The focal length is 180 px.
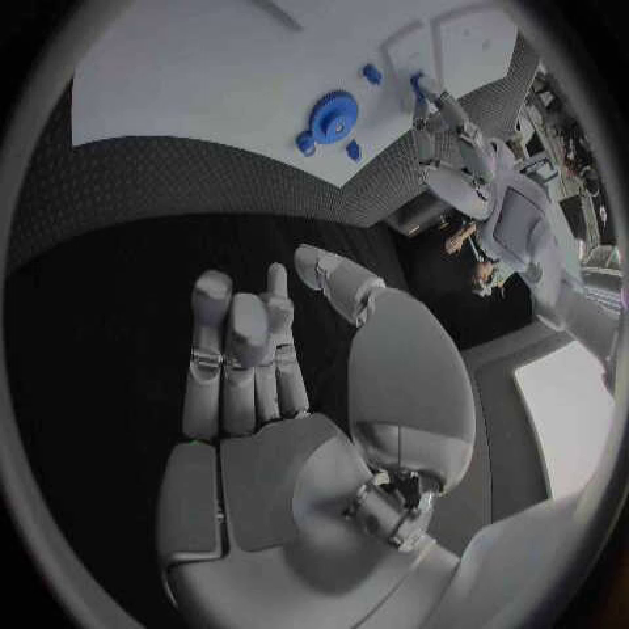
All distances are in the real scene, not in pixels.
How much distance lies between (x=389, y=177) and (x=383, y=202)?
0.517ft

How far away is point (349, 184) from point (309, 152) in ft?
0.618

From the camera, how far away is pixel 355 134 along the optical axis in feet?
0.645

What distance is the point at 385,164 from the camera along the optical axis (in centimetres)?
30.1

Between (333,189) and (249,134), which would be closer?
(249,134)

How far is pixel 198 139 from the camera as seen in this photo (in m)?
0.116

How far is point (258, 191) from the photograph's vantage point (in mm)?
237

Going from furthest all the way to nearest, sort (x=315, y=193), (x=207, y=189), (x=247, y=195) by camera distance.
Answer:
(x=315, y=193), (x=247, y=195), (x=207, y=189)

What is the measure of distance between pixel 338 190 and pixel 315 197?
58 millimetres

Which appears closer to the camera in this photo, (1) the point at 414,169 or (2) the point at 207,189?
(2) the point at 207,189

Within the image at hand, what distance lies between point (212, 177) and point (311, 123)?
122mm

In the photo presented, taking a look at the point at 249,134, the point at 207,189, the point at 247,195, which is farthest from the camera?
the point at 247,195

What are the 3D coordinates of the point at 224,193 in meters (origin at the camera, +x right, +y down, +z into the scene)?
(-0.113, -0.129, 0.201)

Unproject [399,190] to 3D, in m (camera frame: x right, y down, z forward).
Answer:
(0.281, -0.309, 0.463)

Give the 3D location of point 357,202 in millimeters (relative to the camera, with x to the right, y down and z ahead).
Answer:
(131, -244, 439)

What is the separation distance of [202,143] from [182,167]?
3.0cm

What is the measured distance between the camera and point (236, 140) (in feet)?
0.456

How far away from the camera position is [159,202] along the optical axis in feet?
0.478

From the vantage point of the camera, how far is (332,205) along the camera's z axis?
0.395 meters

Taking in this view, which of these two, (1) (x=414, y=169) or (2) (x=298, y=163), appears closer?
(2) (x=298, y=163)

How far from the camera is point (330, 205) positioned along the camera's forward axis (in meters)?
0.393

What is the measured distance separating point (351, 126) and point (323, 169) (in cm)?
9.6

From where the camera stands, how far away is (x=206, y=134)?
114 mm
